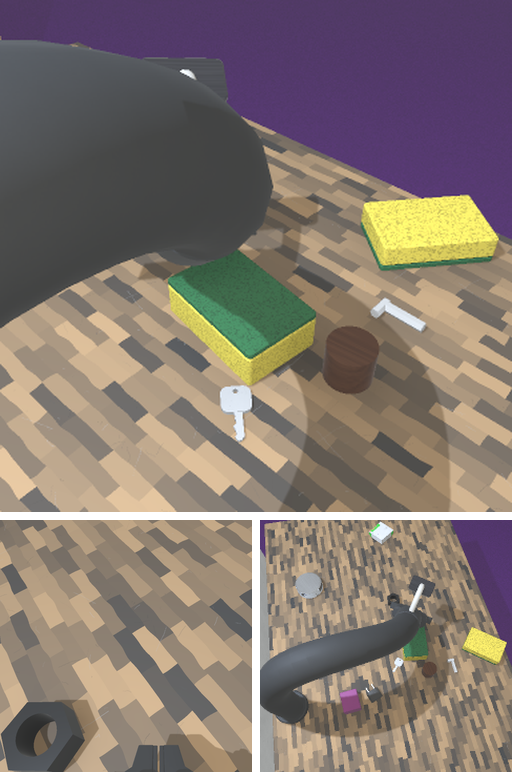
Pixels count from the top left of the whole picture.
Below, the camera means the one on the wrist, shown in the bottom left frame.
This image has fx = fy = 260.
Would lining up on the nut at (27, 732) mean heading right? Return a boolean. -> False
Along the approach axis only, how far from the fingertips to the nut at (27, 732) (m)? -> 0.029
